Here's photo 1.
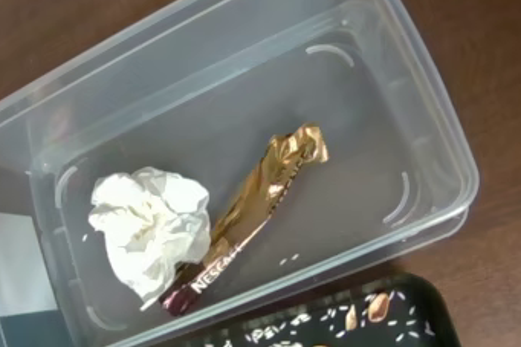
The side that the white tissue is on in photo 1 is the left.
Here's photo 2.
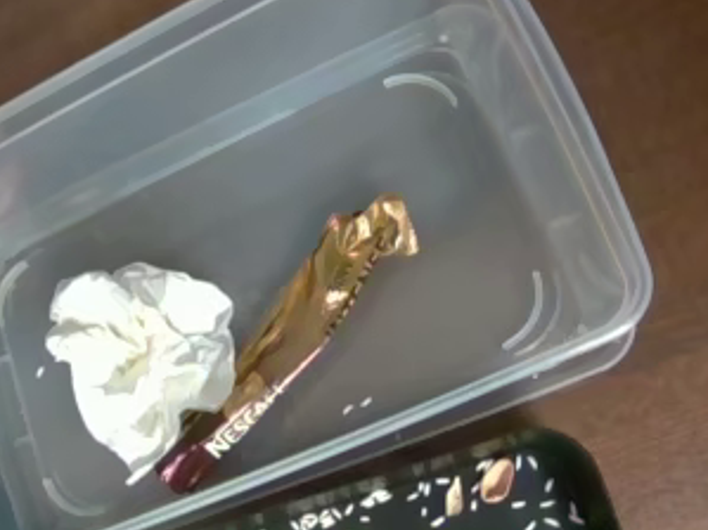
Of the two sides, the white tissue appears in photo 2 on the left.
